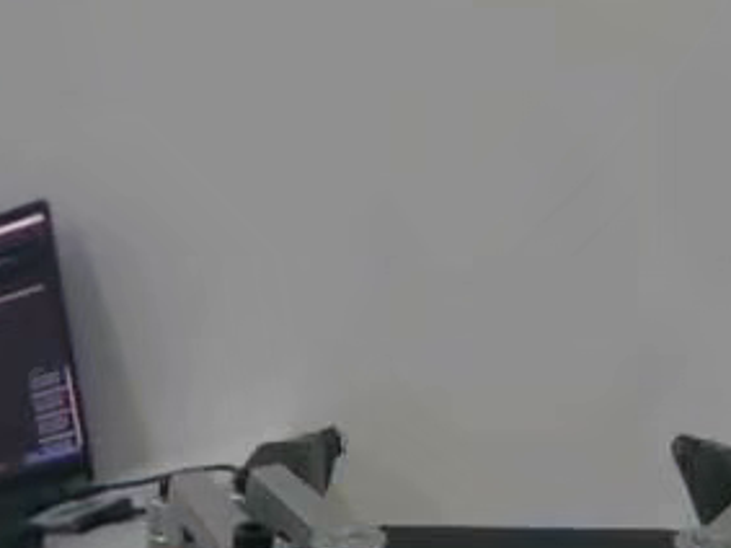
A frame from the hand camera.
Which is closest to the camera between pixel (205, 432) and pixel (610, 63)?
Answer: Pixel (610, 63)
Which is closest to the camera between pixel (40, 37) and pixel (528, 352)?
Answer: Pixel (528, 352)
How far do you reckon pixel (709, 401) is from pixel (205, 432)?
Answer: 44.9 cm
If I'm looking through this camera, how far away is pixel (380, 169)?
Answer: 73.3 cm
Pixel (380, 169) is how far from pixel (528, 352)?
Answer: 20.0 cm
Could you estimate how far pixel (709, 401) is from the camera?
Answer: 66.1 cm
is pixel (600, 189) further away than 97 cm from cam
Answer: No
